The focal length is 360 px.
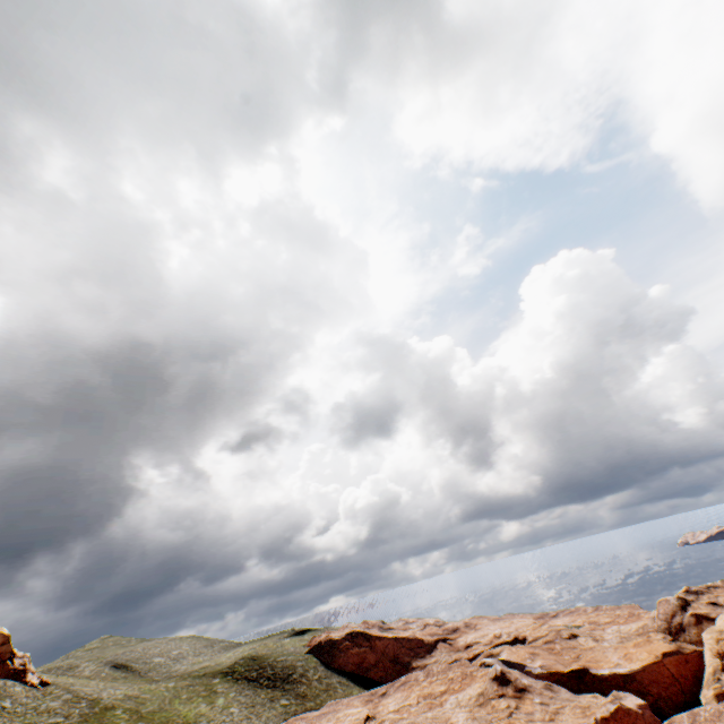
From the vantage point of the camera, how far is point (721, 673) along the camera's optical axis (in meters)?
43.8

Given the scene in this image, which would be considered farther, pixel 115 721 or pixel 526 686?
pixel 115 721

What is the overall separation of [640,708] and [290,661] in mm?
55606

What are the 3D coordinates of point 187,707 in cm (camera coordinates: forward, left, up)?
(5522, 2666, -5272)

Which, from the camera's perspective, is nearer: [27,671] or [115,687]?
[27,671]

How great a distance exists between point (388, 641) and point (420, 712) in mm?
24464

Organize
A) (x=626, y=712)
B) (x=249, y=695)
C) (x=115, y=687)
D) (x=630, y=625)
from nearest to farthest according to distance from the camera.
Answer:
(x=626, y=712), (x=249, y=695), (x=115, y=687), (x=630, y=625)

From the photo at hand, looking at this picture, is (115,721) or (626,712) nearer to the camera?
(626,712)

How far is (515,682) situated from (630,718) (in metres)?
13.2

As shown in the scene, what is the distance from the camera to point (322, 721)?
4972 cm

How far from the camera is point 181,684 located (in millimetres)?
62000

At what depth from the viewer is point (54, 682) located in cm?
5925

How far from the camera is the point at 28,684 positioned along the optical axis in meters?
56.3

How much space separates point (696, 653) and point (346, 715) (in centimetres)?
4818

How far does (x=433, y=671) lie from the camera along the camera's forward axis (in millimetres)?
57750

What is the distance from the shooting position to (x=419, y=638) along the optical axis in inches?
2923

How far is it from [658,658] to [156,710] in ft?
237

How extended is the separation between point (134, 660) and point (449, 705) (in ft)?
236

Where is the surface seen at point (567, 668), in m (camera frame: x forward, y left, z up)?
(53.19, -30.17, -44.96)

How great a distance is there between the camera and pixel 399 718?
42.0 m

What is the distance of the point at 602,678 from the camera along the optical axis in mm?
49125

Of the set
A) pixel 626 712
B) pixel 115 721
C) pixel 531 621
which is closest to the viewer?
pixel 626 712

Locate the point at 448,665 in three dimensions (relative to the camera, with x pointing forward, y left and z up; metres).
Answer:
(58.03, -13.87, -48.69)
